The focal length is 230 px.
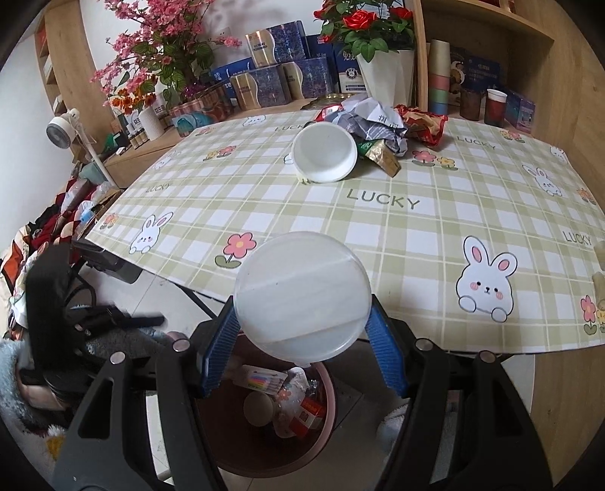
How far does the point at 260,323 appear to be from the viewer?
0.351 feet

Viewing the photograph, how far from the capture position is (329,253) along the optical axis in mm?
106

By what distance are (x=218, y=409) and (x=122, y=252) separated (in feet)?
1.172

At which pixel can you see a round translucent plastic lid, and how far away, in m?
(302,295), 0.107 m

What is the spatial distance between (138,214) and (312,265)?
458mm

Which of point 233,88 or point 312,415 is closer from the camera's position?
point 312,415

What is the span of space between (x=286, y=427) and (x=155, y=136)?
1.435m

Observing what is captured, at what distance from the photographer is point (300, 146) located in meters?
0.283

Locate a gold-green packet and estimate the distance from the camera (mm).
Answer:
[382, 155], 301 mm

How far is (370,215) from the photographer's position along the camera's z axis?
0.870 feet

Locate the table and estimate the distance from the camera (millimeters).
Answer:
[416,242], 227 millimeters

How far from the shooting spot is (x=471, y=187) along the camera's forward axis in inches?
10.46

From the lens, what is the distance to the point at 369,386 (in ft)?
1.692

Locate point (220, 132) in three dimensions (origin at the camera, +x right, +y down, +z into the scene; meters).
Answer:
(-0.244, -0.323, 0.604)

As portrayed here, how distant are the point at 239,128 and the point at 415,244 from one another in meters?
0.570

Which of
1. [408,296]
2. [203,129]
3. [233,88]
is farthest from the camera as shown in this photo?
[233,88]

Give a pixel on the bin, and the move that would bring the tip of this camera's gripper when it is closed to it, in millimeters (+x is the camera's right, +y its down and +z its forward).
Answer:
(329, 392), offset (35, 173, 144)

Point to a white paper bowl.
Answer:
(324, 152)

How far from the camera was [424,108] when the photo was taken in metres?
0.485

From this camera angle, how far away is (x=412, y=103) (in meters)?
0.555

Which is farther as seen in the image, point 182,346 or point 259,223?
point 259,223

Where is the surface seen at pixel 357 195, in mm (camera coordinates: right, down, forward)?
(71, -61, 293)

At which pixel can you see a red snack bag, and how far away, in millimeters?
[424,122], 310 millimeters
